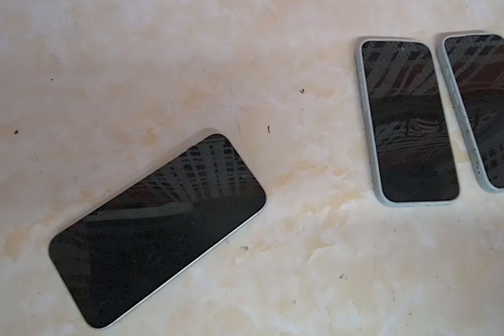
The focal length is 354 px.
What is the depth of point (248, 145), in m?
0.29
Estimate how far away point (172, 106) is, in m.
0.29
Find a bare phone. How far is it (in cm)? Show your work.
Pixel: (157, 231)
Edge pixels: (128, 187), (183, 268)
Span in pixels = √((183 − 128)² + (268 − 187)²) = 98 px
Actual span ≈ 6.9 cm
Distance = focal length × actual span / span in pixels = 354 × 6.9 / 98 = 24.9 cm
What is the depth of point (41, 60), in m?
0.29
